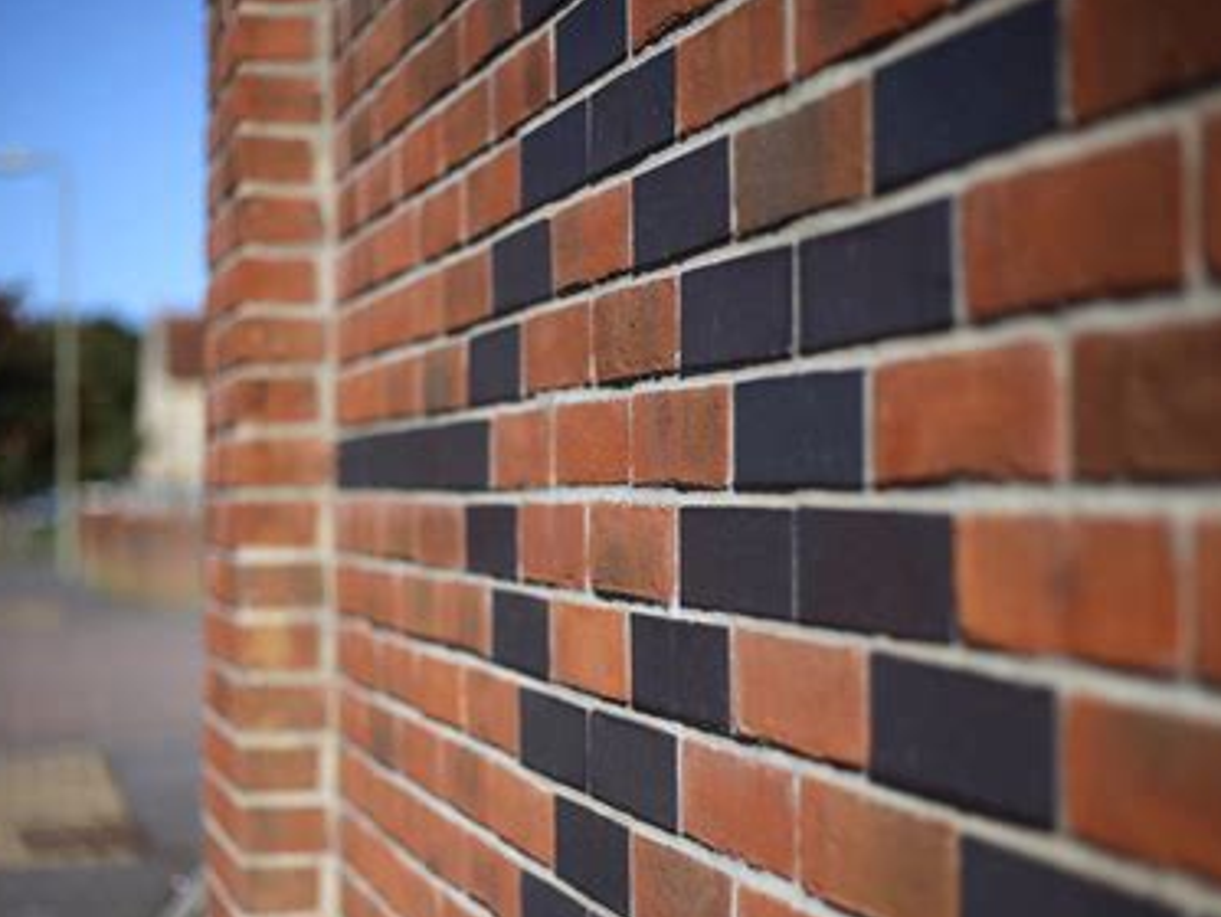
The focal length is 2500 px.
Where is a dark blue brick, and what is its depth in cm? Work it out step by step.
Pixel: (967, 96)
Endpoints: (875, 155), (1058, 34)
Size in the image = sqrt((1058 - 875)^2 + (155 - 34)^2) = 219 px
Real size ≈ 11.3 cm
Depth = focal length * real size / size in the image = 2500 * 11.3 / 219 = 129.0 cm
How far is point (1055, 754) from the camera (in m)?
1.218
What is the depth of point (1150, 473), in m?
1.155
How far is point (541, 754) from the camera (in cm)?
191.9
